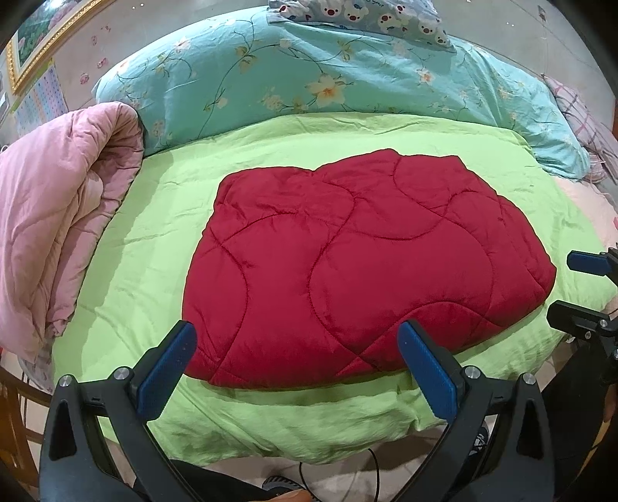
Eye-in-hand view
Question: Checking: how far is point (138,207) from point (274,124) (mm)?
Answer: 425mm

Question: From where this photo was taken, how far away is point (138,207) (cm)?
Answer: 50.7cm

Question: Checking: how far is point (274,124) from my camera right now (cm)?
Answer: 59.1cm

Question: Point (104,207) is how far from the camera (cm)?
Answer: 47.5cm

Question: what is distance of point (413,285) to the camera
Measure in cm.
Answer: 20.6cm

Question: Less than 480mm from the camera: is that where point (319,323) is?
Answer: yes

